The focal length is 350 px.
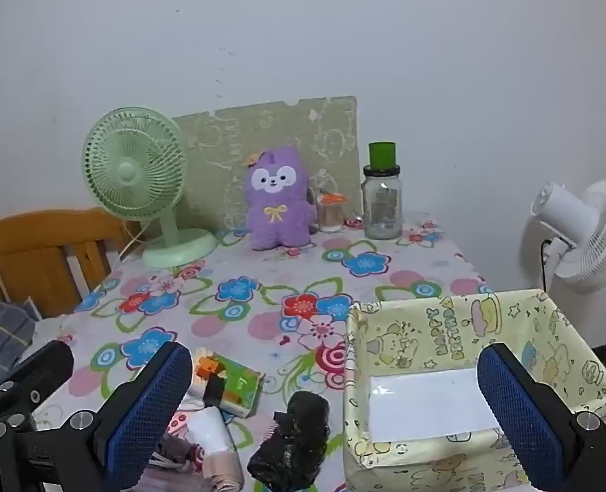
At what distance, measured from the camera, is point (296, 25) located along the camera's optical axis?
64.6 cm

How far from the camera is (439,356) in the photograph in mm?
310

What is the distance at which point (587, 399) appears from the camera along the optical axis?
0.18 m

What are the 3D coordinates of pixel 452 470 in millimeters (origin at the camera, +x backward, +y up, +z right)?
(-170, -141, 90)

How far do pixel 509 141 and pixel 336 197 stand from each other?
458 millimetres

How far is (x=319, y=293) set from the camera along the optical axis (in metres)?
0.52

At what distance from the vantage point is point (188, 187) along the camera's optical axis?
79.7cm

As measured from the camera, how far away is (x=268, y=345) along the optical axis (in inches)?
16.49

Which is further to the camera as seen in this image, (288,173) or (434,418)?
(288,173)

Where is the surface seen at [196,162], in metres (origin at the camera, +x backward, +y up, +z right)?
(-0.774, 0.195, -0.251)

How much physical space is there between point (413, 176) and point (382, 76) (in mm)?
241

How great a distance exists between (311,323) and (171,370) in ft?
1.20

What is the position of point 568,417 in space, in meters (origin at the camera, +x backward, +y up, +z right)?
(-0.058, -0.042, 0.062)

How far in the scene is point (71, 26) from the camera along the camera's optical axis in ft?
2.06

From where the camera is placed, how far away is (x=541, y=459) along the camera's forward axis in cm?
5.6

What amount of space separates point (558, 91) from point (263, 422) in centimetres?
95.1

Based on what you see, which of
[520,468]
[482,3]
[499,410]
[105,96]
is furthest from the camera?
[105,96]

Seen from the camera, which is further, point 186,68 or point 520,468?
point 186,68

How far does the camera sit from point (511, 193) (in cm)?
76.3

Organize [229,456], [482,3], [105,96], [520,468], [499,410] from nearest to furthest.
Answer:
1. [499,410]
2. [520,468]
3. [229,456]
4. [482,3]
5. [105,96]

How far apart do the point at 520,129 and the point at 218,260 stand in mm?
761

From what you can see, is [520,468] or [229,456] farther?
[229,456]

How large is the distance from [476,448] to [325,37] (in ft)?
2.48
